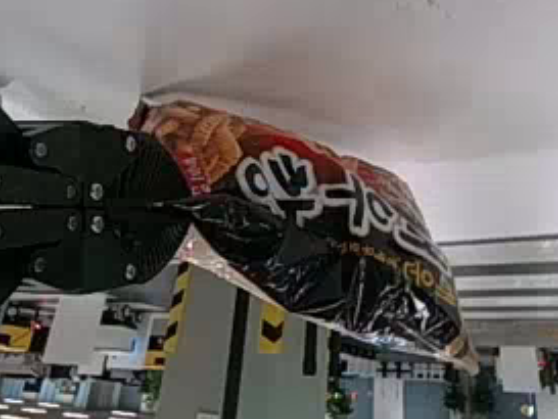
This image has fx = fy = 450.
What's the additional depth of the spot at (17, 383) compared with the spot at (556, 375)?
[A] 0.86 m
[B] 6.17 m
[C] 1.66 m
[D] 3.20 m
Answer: D
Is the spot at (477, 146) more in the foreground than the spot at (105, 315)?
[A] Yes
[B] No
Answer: A
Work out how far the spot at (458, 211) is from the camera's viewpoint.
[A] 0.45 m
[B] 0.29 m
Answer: A
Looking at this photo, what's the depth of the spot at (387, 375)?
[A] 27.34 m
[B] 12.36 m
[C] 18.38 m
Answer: B
